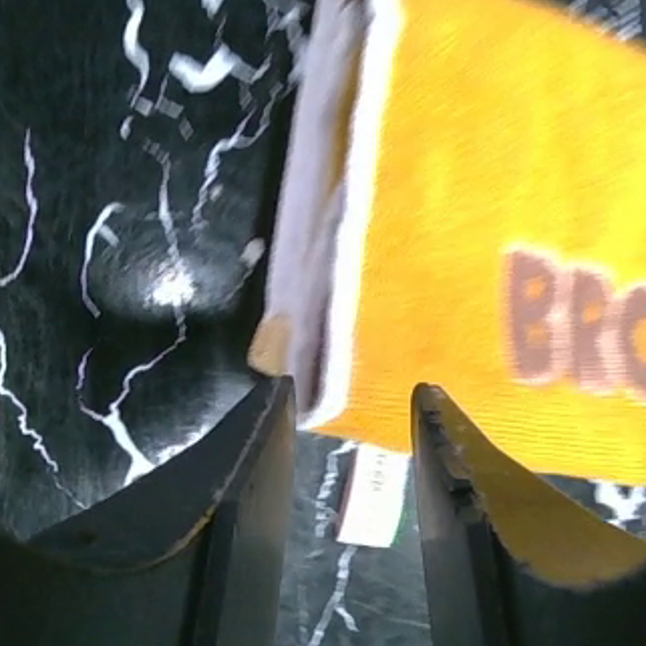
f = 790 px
1. If the end effector travels 0.049m straight along where it's pointed, does it stop short of the small white tag?
No
2. Fingertips: closer than 0.058m to the towel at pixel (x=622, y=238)?
No
3. Where does the small white tag sit laterally compared with the fingertips, in m? Number only. Use signs: + is right.
0.002
